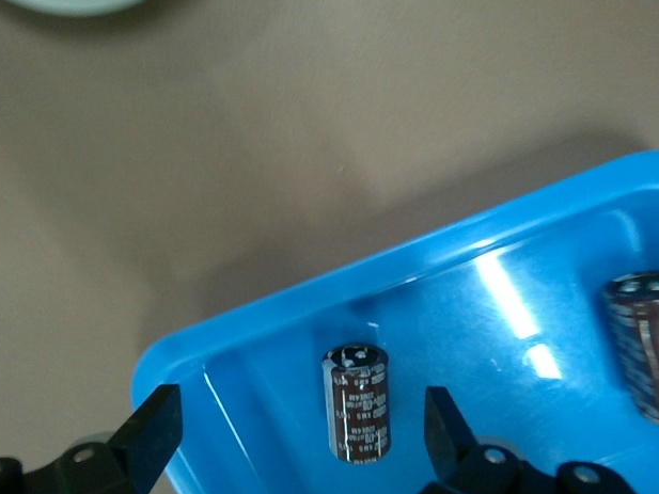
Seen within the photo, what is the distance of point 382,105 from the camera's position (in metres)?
0.18

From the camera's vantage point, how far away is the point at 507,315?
7.65 inches

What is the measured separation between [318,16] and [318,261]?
108mm

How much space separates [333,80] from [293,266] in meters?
0.09

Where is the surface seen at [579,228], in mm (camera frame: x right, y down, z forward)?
(111, -8, 183)

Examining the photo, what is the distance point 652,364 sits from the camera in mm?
169

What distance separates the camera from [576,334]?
0.19 meters

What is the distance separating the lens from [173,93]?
0.19 m

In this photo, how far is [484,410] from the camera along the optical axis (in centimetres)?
20.5

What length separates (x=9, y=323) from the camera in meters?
0.22

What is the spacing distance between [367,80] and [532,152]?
7.8 cm

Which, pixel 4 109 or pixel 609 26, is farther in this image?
pixel 4 109

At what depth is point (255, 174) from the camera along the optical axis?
19.2cm

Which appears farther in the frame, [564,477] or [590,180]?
[590,180]

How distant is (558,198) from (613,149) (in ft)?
0.17

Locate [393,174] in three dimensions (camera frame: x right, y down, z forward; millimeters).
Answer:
(29, -33, 187)

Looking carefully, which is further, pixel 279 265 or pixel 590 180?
pixel 279 265
